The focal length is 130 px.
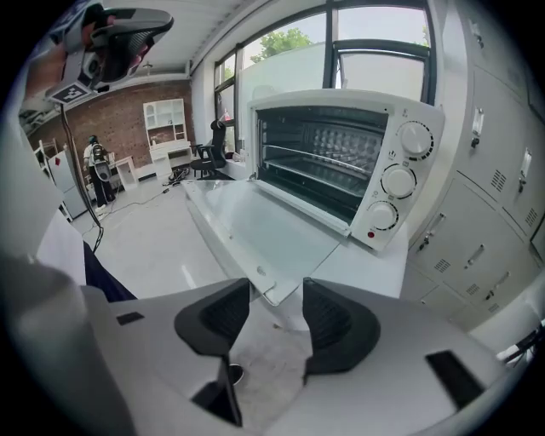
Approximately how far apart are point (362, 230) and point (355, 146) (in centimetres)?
31.2

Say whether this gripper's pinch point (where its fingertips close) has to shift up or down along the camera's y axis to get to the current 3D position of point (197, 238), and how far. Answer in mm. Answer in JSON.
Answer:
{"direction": "down", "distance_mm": 169}

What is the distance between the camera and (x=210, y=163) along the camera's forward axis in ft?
6.19

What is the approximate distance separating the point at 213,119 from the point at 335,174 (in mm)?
3324

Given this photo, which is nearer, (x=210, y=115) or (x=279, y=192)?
(x=279, y=192)

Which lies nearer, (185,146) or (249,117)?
(249,117)

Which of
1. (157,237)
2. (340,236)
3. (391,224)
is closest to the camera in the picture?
(391,224)

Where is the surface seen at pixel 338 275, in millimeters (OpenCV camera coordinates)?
(89, 84, 164)

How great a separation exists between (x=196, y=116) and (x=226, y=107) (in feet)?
3.57

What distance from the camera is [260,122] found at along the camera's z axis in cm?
32.0

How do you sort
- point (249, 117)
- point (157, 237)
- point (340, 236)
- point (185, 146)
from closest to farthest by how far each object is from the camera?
point (340, 236)
point (249, 117)
point (157, 237)
point (185, 146)

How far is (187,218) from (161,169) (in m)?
2.29

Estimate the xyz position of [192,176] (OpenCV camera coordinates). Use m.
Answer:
(-1.855, -0.887, 2.519)

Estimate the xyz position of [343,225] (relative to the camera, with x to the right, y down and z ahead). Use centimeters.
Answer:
(14.0, 1.8, 25.0)

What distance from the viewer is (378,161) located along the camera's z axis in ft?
0.52

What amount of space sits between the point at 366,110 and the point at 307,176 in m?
0.18

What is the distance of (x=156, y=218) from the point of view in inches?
53.40

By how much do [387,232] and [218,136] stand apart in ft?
8.04

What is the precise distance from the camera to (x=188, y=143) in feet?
9.04

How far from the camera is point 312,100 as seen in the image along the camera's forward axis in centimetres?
18.5

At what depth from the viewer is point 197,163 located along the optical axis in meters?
1.84

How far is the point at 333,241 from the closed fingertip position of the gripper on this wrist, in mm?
189

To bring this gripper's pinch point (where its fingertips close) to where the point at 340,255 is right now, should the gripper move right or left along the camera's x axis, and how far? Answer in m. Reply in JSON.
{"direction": "right", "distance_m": 0.124}

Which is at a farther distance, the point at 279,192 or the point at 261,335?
the point at 261,335

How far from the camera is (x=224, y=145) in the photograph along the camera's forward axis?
1945mm

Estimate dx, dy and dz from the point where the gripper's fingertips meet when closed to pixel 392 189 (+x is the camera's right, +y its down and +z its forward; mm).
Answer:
(177, -92, 41)

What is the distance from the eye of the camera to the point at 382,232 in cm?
18.8
